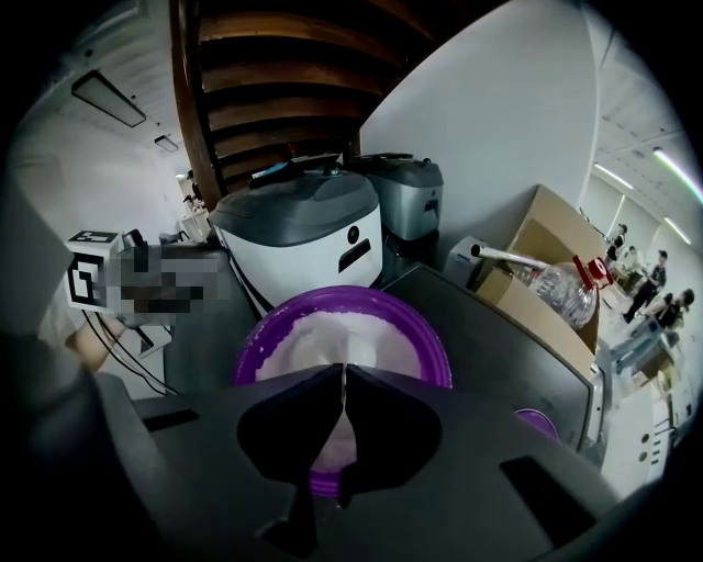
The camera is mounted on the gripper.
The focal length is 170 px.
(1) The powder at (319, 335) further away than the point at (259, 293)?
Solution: no
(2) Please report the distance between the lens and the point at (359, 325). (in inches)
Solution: 6.3 inches, roughly.
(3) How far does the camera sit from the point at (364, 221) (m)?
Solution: Roughly 0.480 meters.
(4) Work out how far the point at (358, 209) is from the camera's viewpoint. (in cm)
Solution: The camera is 44.4 centimeters from the point at (358, 209).
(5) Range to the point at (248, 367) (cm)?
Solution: Depth: 12.8 centimeters.
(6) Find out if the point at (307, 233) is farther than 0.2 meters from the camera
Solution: yes
